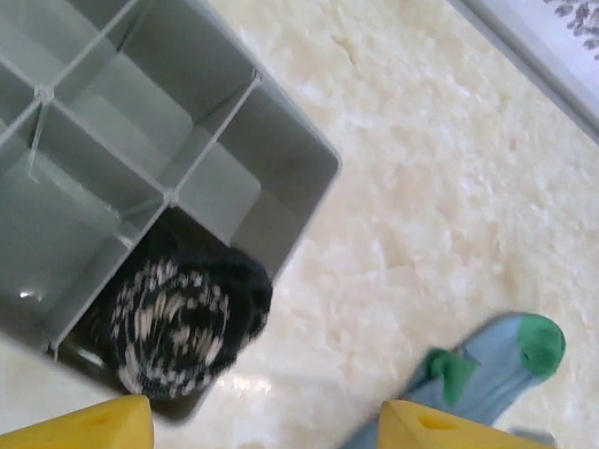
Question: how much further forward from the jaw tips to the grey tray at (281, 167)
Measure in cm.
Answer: 20

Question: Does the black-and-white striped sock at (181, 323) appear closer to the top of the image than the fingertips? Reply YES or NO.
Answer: YES

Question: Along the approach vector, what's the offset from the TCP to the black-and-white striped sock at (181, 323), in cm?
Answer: 8

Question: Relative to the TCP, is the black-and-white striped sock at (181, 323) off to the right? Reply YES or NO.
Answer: NO

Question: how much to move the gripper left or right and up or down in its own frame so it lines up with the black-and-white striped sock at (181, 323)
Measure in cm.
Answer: 3 left, then 3 down

